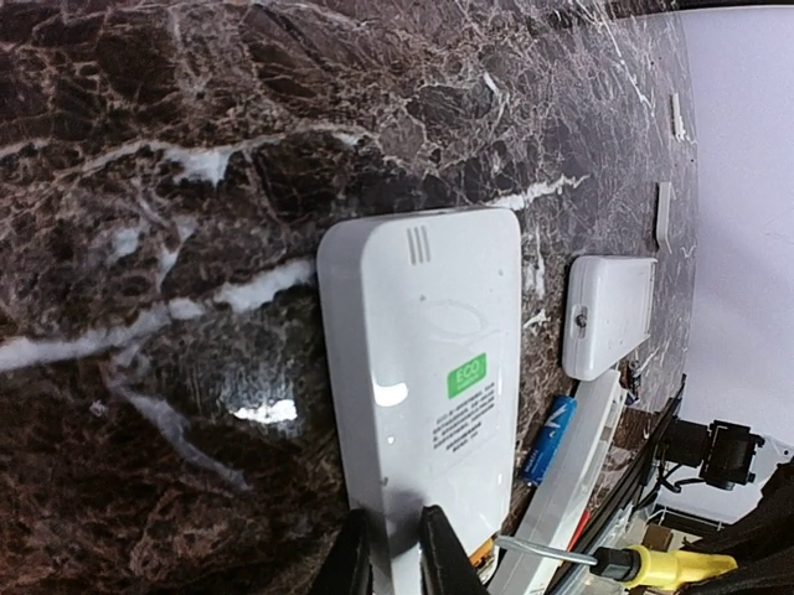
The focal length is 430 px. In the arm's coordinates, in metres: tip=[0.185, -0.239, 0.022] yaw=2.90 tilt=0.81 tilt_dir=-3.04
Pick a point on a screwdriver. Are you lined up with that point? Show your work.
Screwdriver: at (635, 567)
Going straight down, the gripper lands at: (396, 524)
Gap right in the picture ≈ 0.085 m
Gap up in the picture ≈ -0.060 m
Picture right, in the arm's axes = (cos(yaw), sin(yaw)) = (cos(2.90), sin(2.90)) = (-0.971, 0.239)
Picture up, in the arm's axes = (-sin(yaw), cos(yaw)) = (-0.239, -0.971)
Move = gap right × picture right + gap up × picture up = 0.085 × (-0.971, 0.239) + (-0.060) × (-0.239, -0.971) = (-0.068, 0.079) m
New position = tip + move = (0.185, -0.239) + (-0.068, 0.079) = (0.117, -0.160) m
Length of the move = √((-0.068)² + 0.079²) = 0.104 m
Lined up (within 0.02 m)? 0.104 ≥ 0.02, so no
